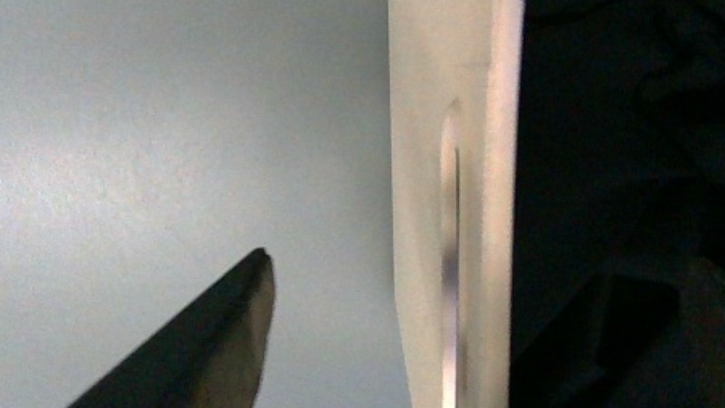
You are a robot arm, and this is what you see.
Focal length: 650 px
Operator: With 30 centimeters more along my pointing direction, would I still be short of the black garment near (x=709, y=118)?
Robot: No.
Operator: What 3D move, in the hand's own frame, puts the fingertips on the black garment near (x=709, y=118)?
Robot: Right 111 millimeters, then down 51 millimeters, then forward 156 millimeters.
